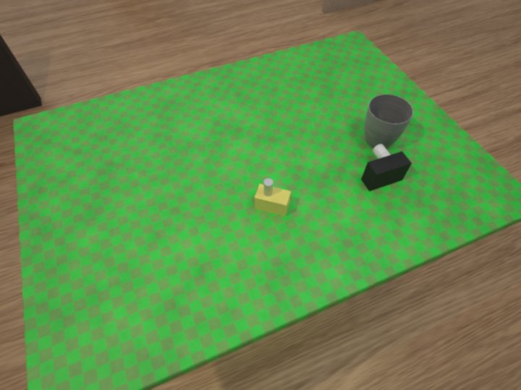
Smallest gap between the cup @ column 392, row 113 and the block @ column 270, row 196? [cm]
23.0

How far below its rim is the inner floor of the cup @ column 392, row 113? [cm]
9.0

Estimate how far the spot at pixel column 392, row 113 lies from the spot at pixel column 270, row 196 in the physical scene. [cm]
35.3

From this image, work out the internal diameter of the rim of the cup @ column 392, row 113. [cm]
8.9

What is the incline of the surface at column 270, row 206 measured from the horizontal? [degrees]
90

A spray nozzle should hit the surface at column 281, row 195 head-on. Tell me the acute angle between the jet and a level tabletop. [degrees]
90

